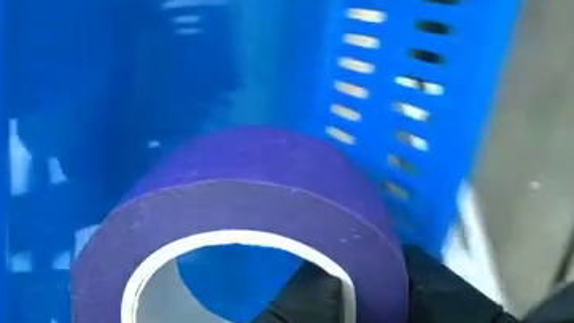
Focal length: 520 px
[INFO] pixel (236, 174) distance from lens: 0.09 metres
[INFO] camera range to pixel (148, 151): 0.16 metres
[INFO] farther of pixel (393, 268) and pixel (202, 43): pixel (202, 43)
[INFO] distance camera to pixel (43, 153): 0.15 metres
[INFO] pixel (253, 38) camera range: 0.16 metres
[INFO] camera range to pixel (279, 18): 0.16 metres
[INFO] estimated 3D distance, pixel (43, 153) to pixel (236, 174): 0.08 metres
